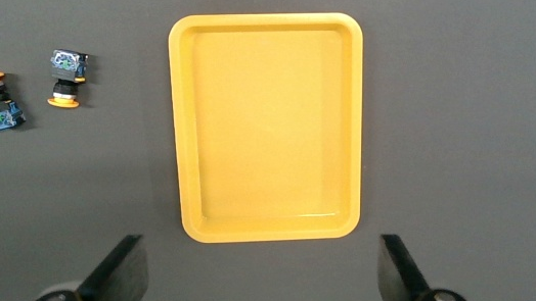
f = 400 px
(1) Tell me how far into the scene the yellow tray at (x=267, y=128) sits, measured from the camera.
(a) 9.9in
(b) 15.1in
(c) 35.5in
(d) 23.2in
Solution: (d) 23.2in
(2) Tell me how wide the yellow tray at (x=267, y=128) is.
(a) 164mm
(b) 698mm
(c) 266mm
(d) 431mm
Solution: (c) 266mm
